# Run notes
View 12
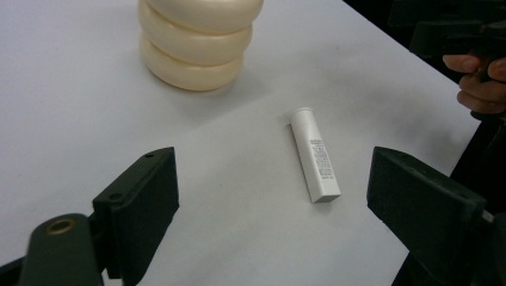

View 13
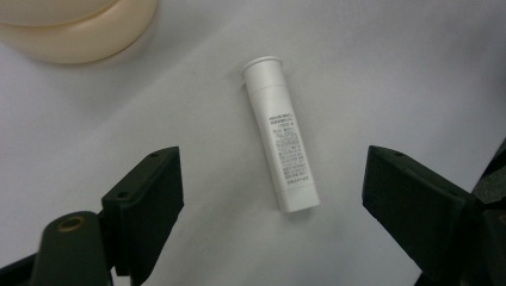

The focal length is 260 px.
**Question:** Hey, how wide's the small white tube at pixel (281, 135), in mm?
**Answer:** around 22 millimeters

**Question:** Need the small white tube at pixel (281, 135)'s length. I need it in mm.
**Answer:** around 91 millimeters

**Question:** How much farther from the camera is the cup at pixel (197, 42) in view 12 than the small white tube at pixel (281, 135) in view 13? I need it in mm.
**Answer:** 62 millimeters

